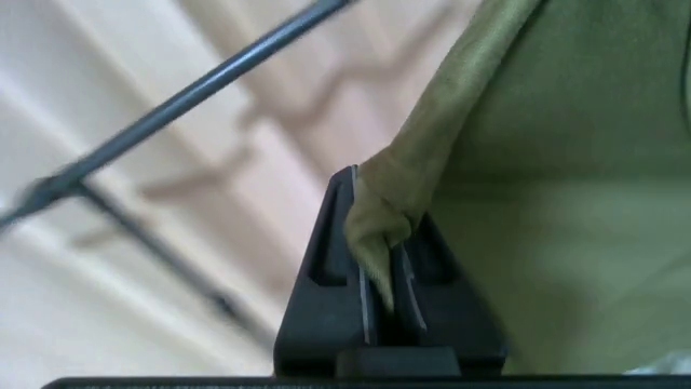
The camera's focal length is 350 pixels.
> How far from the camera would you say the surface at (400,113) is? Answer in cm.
Approximately 65.9 centimetres
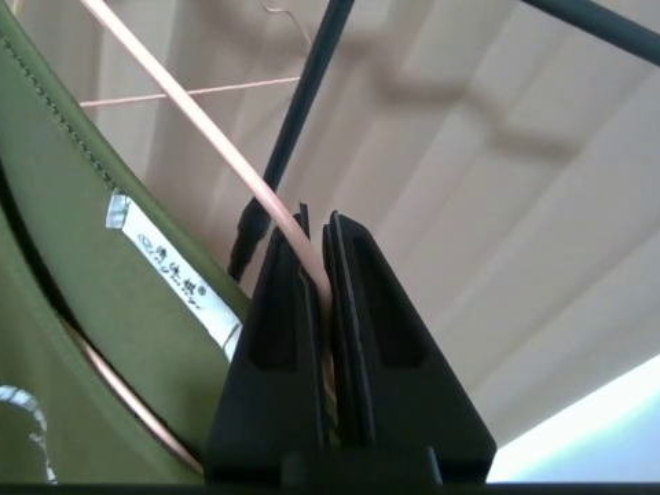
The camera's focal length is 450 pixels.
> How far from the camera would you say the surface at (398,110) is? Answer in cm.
Approximately 62.3 centimetres
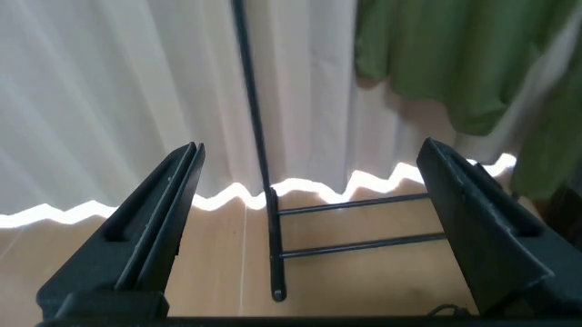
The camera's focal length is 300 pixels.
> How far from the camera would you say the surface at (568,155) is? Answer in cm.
Approximately 55.7 centimetres
